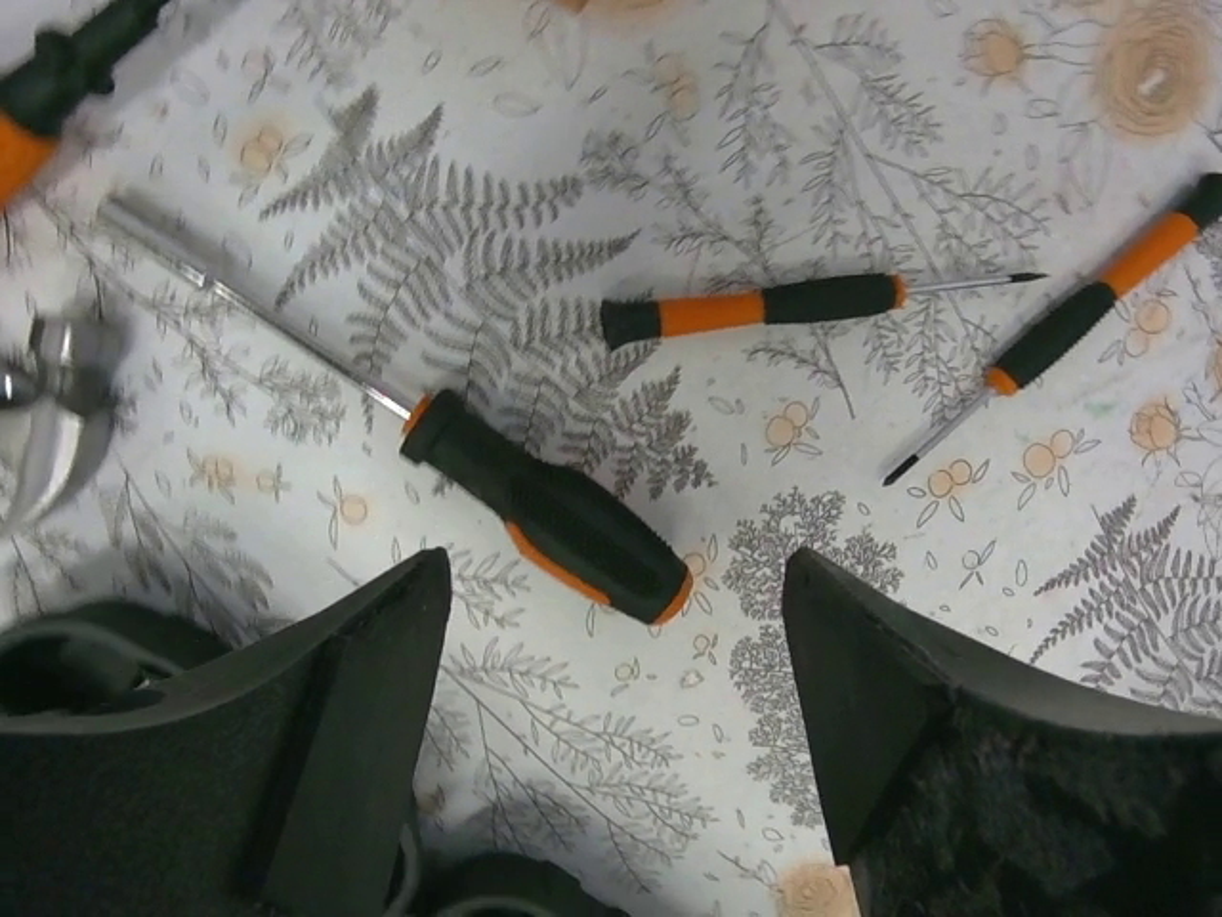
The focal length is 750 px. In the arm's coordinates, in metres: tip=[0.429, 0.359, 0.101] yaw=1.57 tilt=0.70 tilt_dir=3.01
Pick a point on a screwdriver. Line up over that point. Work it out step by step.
Screwdriver: at (566, 524)
Spot straight below the gripper: (590, 487)
Offset right in the image ~ -0.007 m
Offset up in the image ~ -0.010 m
Image right, in the arm's axes = (cos(yaw), sin(yaw)) = (cos(1.57), sin(1.57)) = (0.001, 1.000)
Image up, in the arm's axes = (-sin(yaw), cos(yaw)) = (-1.000, 0.001)
Move = offset right * image right + offset up * image up = -0.007 * (0.001, 1.000) + (-0.010) * (-1.000, 0.001) = (0.010, -0.007) m
New position = tip + move = (0.429, 0.359) + (0.010, -0.007) = (0.439, 0.352) m
Distance to move = sqrt(0.010**2 + (-0.007)**2) = 0.012 m
Lined up before the move (within 0.02 m)? 0.012 < 0.02, so yes
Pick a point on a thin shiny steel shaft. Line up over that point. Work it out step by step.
Thin shiny steel shaft: at (117, 214)
Spot straight below the gripper: (590, 487)
Offset right in the image ~ -0.131 m
Offset up in the image ~ 0.077 m
Image right, in the arm's axes = (cos(yaw), sin(yaw)) = (cos(1.57), sin(1.57)) = (0.001, 1.000)
Image up, in the arm's axes = (-sin(yaw), cos(yaw)) = (-1.000, 0.001)
Move = offset right * image right + offset up * image up = -0.131 * (0.001, 1.000) + 0.077 * (-1.000, 0.001) = (-0.077, -0.131) m
New position = tip + move = (0.429, 0.359) + (-0.077, -0.131) = (0.352, 0.228) m
Distance to move = sqrt((-0.077)**2 + (-0.131)**2) = 0.152 m
Lined up before the move (within 0.02 m)? 0.152 >= 0.02, so no
